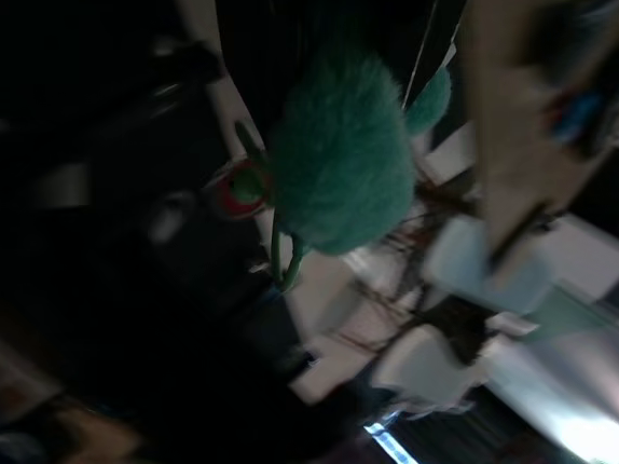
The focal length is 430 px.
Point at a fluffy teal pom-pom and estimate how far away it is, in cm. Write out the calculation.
Location: (340, 153)
Edges: (320, 51), (354, 248)
Apparent span = √((354 - 320)² + (248 - 51)²) = 200 px
Actual span ≈ 3.3 cm
Distance = focal length · actual span / apparent span = 430 · 3.3 / 200 = 7.1 cm
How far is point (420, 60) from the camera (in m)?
0.067
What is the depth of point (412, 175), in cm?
7.6
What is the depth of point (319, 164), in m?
0.072
